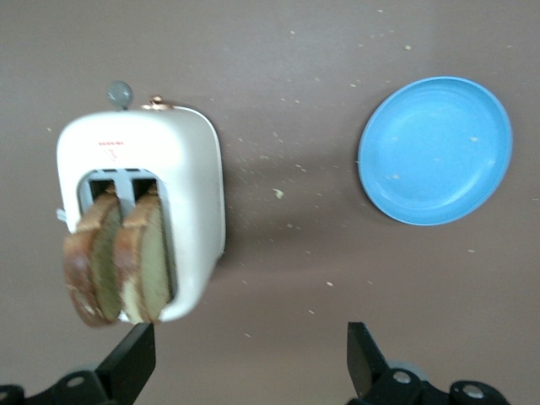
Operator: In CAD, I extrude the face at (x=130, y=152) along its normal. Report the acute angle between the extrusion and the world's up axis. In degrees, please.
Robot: 1
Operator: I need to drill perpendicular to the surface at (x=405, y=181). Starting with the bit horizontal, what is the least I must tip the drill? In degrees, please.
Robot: 88
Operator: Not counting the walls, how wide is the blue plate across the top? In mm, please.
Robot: 191
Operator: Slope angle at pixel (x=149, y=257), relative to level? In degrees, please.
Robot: 86
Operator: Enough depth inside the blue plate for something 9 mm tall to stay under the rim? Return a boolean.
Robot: true
